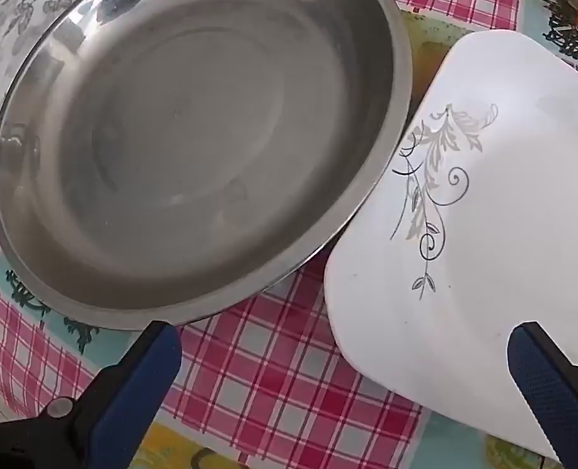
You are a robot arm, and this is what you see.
Query: Is the spot at (525,114) nearer than 8 cm to the camera or not? True or false?
Result: False.
Query: distance from the spot at (206,147) to the spot at (526,464) in cm?
Result: 20.7
Query: Check whether the camera can see a steel dish. True or false?
Result: True.
